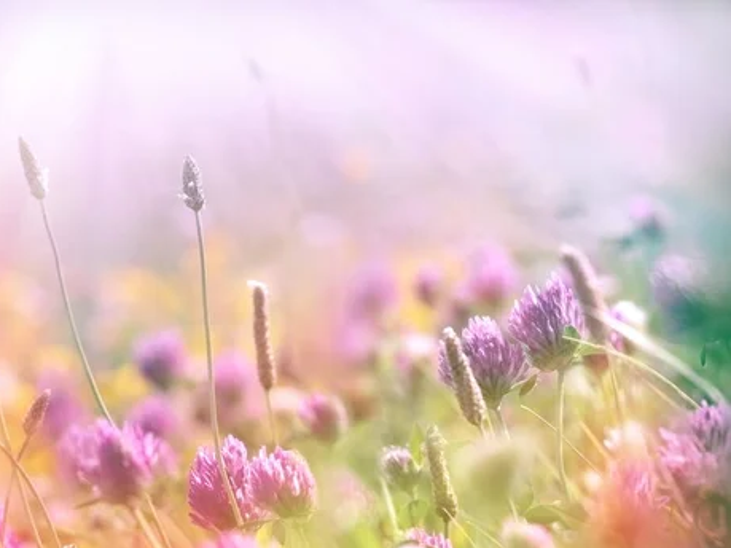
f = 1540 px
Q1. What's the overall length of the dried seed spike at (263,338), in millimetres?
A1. 34

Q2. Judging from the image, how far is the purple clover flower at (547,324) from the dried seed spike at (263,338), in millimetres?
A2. 87

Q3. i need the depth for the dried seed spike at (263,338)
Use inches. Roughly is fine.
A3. 18

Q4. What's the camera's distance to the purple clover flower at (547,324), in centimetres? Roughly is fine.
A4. 43

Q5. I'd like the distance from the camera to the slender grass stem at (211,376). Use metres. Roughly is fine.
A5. 0.41

